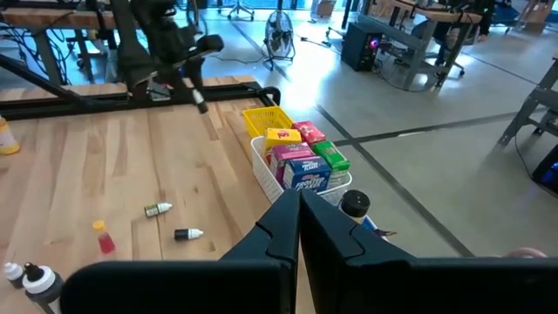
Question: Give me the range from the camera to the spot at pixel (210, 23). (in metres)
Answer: ~4.467 m

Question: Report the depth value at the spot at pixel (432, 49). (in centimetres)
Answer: ~341.2 cm

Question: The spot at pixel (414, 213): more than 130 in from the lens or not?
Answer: no

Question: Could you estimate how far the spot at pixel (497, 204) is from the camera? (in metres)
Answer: ~1.918 m

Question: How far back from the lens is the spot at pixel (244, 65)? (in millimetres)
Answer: ~3290 mm

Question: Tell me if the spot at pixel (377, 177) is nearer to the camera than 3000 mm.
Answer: yes

